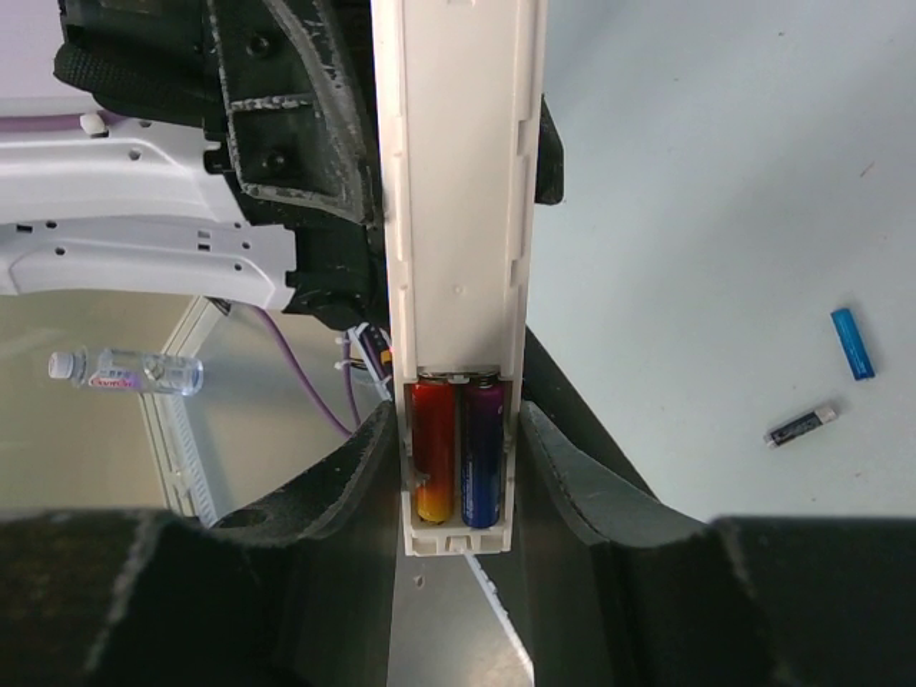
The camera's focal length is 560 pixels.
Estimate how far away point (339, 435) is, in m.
0.614
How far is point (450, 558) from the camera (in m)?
0.083
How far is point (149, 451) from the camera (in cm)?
90.0
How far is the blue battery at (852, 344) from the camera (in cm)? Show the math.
True size ≈ 4.3 cm
Edges: (839, 309), (865, 379)
Apparent size = sqrt((865 - 839)^2 + (379 - 309)^2) = 75 px
Distance = focal length * true size / apparent size = 560 * 4.3 / 75 = 32.1 cm
